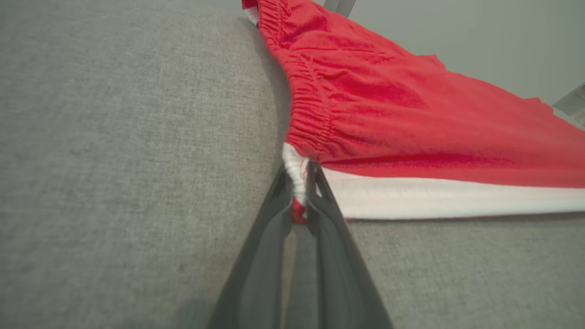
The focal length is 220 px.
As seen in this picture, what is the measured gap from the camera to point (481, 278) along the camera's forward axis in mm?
98

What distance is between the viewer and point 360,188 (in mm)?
106

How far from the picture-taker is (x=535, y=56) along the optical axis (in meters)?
0.639

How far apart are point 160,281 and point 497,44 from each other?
0.876 m

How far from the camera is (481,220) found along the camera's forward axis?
0.119 metres

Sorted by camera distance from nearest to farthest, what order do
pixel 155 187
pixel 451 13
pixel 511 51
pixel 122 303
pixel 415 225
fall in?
pixel 122 303
pixel 155 187
pixel 415 225
pixel 451 13
pixel 511 51

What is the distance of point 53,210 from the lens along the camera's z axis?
6.8cm

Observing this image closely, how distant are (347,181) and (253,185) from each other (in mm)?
45

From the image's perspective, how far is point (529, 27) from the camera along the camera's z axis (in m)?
0.563

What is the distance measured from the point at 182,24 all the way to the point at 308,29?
0.092 meters

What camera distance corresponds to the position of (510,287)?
0.327ft

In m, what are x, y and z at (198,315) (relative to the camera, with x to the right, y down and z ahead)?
(-0.029, 0.048, 0.064)

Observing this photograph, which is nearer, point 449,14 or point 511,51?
point 449,14

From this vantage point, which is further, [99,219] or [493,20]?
[493,20]

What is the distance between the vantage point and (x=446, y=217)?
11.1cm

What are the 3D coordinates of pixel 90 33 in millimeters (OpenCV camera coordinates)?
(-116, -69, 119)

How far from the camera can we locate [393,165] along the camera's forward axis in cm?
12.1

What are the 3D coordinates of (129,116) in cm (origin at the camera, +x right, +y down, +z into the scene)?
(-7.2, -1.7, 9.5)

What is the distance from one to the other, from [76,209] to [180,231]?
0.113ft

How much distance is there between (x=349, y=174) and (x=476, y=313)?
3.08 inches

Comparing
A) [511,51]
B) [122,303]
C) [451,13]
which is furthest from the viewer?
[511,51]

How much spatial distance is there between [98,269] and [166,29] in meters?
0.142

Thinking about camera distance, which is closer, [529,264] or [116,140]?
[116,140]
